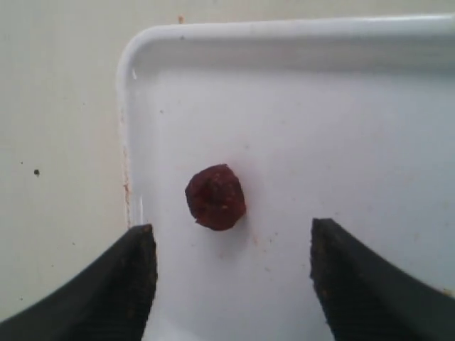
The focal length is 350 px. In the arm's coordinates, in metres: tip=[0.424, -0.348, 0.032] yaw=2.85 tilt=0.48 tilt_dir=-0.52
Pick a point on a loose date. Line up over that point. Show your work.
Loose date: pixel (215, 197)
Spot straight below the gripper: (277, 200)
Gap right in the picture ≈ -0.023 m
Gap up in the picture ≈ 0.004 m
Picture right, in the arm's axes = (cos(yaw), sin(yaw)) = (cos(2.85), sin(2.85)) = (-0.958, 0.287)
Picture up, in the arm's axes = (-sin(yaw), cos(yaw)) = (-0.287, -0.958)
Move = gap right · picture right + gap up · picture up = -0.023 · (-0.958, 0.287) + 0.004 · (-0.287, -0.958) = (0.021, -0.010) m
Target = tip + move = (0.424, -0.348) + (0.021, -0.010) = (0.445, -0.358) m
Distance to move = √(0.021² + (-0.010)²) = 0.023 m
Lined up before moving (within 0.02 m)? 0.023 ≥ 0.02, so no
